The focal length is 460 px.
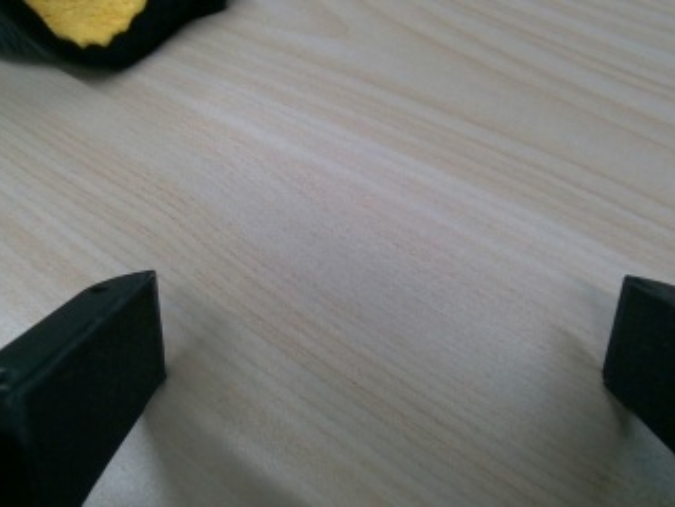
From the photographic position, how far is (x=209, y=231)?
112mm

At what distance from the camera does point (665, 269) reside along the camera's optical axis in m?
0.107

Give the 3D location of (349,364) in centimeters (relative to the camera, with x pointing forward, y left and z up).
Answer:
(9.7, -0.2, -2.3)

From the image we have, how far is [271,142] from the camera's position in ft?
0.408

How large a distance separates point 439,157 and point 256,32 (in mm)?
73

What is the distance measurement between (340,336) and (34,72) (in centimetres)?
12.3

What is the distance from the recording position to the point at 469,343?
0.099 metres

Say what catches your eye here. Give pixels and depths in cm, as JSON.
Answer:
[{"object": "garment", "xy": [89, 22], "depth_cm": 14.0}]

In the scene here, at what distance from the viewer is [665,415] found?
0.239 feet

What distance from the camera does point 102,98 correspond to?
0.132 metres

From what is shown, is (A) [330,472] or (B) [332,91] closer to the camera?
(A) [330,472]

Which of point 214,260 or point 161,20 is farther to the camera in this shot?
point 161,20

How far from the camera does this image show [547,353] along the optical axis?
98 millimetres

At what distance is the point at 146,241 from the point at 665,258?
125 mm

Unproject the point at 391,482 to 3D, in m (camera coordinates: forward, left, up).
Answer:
(0.087, -0.010, -0.043)

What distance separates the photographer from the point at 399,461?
0.088m

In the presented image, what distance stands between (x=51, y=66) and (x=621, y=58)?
174mm
